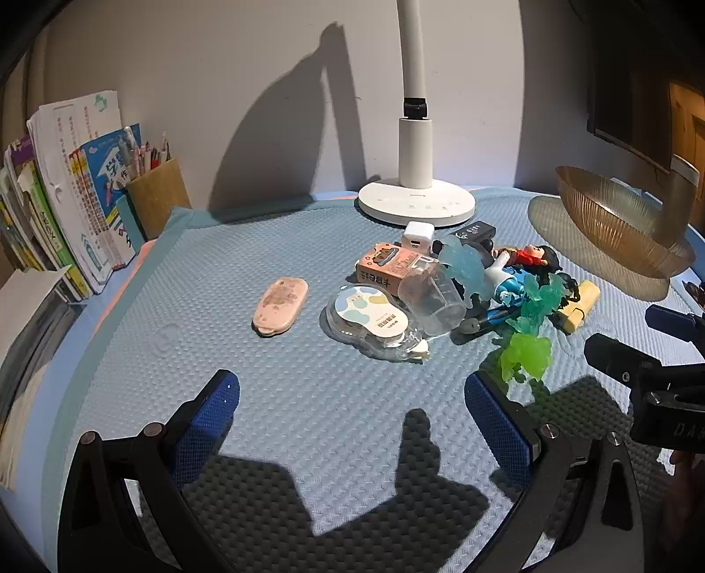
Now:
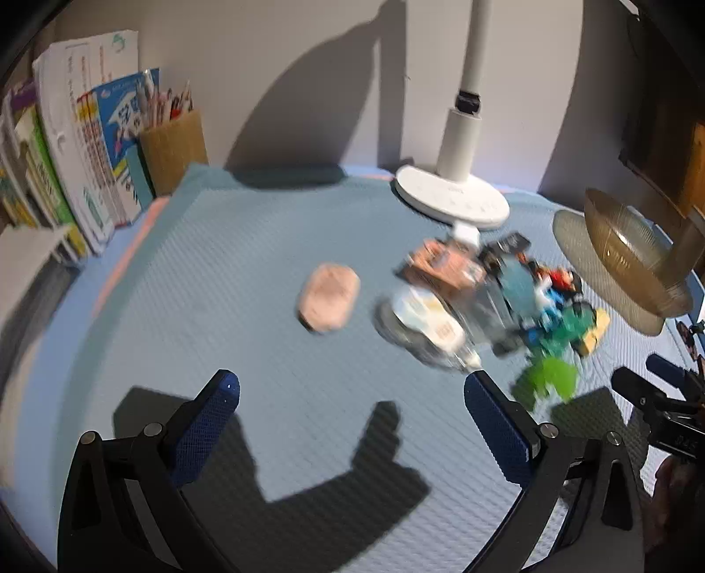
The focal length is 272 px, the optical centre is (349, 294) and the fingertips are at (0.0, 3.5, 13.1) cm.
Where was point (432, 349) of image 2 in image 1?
[374, 340]
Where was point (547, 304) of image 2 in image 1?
[505, 280]
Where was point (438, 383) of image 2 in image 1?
[382, 373]
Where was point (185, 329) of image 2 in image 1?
[159, 345]
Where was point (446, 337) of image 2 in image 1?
[387, 327]
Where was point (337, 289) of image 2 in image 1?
[286, 296]
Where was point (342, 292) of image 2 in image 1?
[291, 298]
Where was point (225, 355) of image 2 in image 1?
[191, 363]
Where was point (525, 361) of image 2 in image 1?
[491, 345]
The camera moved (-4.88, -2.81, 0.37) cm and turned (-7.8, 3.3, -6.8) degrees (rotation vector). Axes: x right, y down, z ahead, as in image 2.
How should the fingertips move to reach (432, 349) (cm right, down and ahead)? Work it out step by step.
Match in image 1: (374, 340)
Lens distortion: small
Without the rotation = (374, 340) rotated by (7.8, -3.3, 6.8) degrees = (355, 304)
Shift in x = 355 − 432 = -77 px
Pixels from centre = 355 − 349 = 6 px
Depth = (focal length × move right − pixels from centre × move ahead) ÷ shift = (272 × (-4.88) − 6 × 0.37) ÷ (-77) = (-1327.36 − 2.22) ÷ (-77) = -1329.58 ÷ (-77) = 17.3 cm
Right of the camera ≈ 5.6 cm
Down from the camera ≈ 3.6 cm
Offset = (right, down, depth) − fingertips = (5.6, 3.6, 17.3) − (0.0, 3.5, 13.1) = (5.6, 0.1, 4.2) cm
Between the fingers? no
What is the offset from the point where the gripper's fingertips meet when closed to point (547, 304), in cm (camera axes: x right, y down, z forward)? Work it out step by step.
Match in image 1: (505, 280)
Lens distortion: too large to triangulate
Depth ≈ 16.0 cm
Right of the camera ≈ 14.5 cm
Down from the camera ≈ 0.7 cm
Offset = (right, down, depth) − fingertips = (14.5, 0.7, 16.0) − (0.0, 3.5, 13.1) = (14.5, -2.8, 2.9) cm
Between the fingers? no
